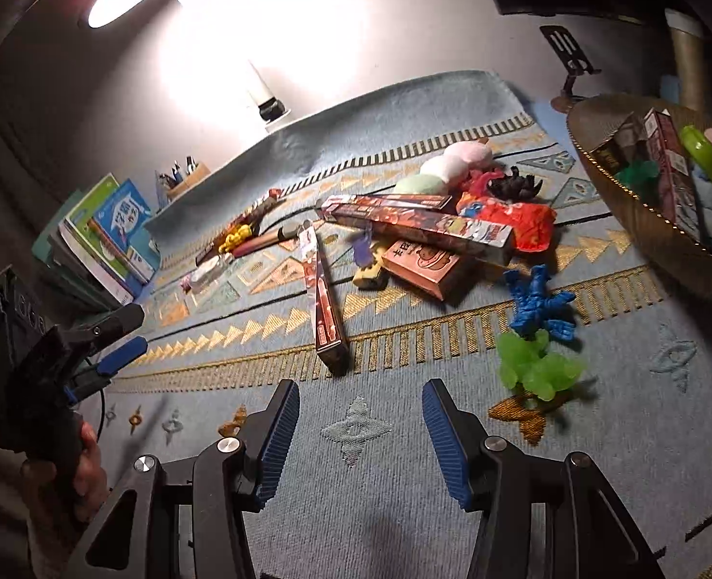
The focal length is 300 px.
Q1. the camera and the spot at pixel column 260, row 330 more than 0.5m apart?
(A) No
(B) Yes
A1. A

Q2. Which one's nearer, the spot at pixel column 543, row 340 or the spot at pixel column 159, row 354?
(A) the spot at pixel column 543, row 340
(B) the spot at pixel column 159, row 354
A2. A

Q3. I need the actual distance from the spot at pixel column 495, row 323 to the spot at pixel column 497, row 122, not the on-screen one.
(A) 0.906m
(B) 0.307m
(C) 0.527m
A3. B

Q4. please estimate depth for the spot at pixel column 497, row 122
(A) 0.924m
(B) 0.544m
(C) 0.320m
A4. C

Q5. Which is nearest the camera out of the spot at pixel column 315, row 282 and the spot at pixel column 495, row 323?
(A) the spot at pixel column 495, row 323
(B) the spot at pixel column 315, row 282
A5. A

